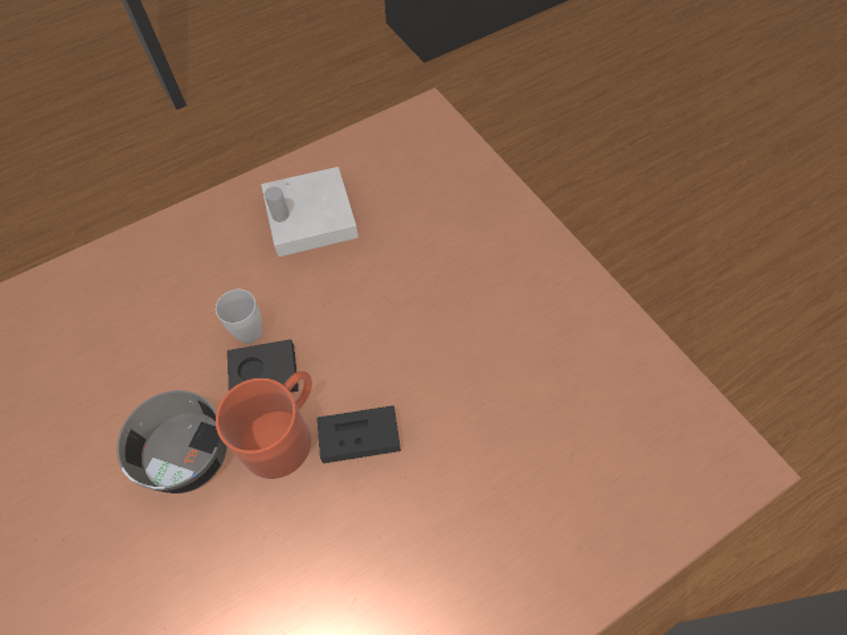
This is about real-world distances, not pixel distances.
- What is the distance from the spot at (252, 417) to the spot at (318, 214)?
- 31 cm.
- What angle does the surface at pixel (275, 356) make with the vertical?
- 90°.
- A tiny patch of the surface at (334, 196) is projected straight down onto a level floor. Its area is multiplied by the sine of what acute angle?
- 90°.
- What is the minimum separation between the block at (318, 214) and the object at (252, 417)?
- 22 cm.
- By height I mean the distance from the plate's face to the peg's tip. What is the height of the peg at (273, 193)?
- 5 cm.
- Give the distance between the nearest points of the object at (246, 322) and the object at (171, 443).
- 9 cm.
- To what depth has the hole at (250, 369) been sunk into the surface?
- 1 cm.
